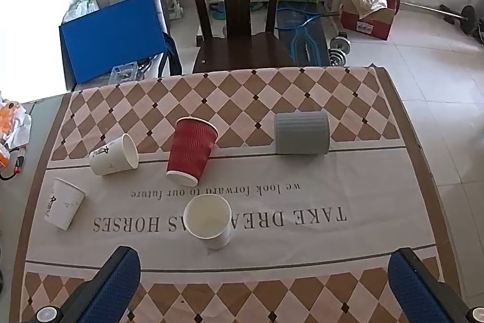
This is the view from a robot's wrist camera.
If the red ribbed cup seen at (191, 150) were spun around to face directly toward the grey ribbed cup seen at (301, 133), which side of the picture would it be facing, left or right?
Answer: right
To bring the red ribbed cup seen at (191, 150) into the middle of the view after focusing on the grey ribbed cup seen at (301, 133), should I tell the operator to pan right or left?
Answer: left
